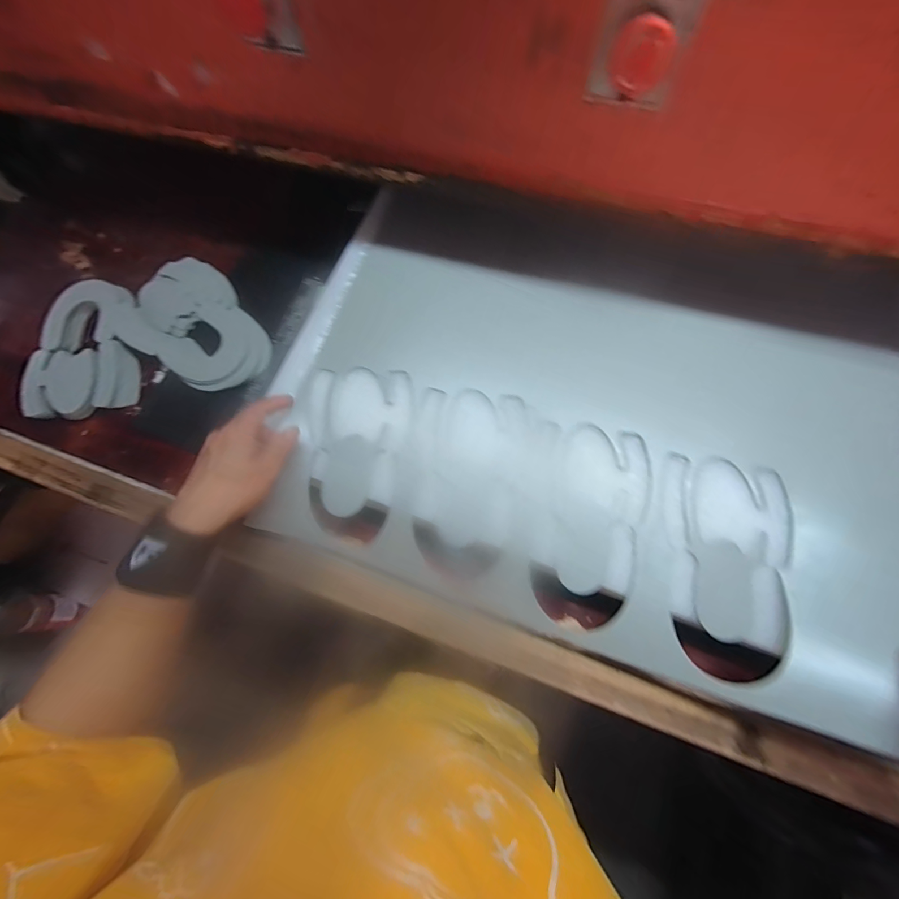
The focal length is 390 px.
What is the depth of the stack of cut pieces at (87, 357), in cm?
47.1
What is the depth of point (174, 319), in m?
0.456
